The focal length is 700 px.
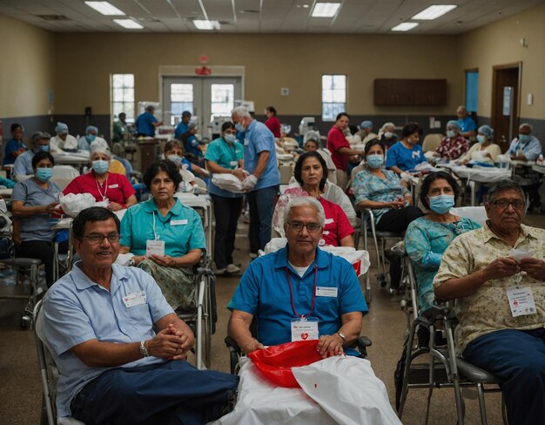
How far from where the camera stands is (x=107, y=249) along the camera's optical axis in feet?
8.96

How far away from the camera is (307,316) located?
115 inches

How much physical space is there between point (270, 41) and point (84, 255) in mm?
16000

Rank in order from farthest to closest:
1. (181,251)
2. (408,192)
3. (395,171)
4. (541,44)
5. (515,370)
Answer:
(541,44) → (395,171) → (408,192) → (181,251) → (515,370)

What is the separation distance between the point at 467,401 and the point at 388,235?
2340 millimetres

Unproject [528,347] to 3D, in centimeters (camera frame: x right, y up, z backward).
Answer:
(103, -55, -283)

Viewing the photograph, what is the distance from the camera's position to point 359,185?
20.5 ft

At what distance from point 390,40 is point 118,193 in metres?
13.7

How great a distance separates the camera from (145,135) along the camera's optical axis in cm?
1520

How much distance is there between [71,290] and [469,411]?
2.21m

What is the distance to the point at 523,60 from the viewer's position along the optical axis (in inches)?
535

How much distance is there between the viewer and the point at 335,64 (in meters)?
18.2

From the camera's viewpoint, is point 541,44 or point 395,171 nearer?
point 395,171

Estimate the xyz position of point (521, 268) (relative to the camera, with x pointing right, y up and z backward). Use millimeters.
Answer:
(1037, -234, -2922)

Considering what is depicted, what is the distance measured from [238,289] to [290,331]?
0.93 feet

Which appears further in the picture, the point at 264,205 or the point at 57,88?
the point at 57,88

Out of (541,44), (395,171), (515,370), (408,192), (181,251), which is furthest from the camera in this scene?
(541,44)

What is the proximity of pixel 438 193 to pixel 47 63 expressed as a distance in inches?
604

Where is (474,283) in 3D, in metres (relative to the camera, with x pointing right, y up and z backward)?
(0.85, -0.30, -2.97)

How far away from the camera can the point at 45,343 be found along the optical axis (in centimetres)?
257

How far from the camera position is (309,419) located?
2314 mm

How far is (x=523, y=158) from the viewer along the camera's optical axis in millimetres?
10758

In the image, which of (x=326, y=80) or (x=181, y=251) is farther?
(x=326, y=80)
